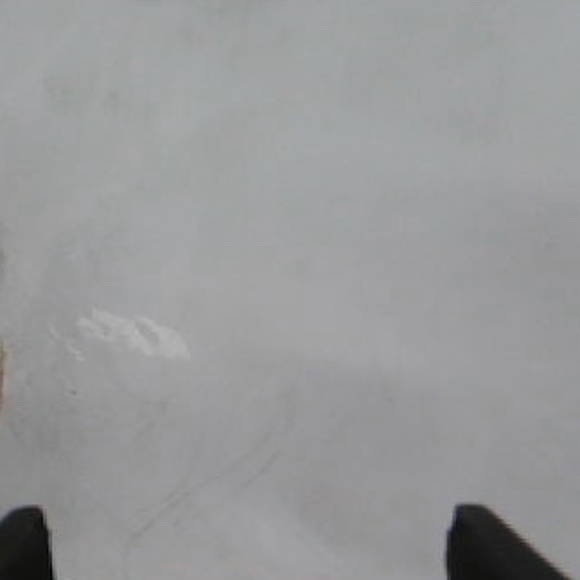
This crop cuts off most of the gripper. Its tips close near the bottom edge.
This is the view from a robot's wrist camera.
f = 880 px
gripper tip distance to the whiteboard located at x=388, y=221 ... 18 centimetres
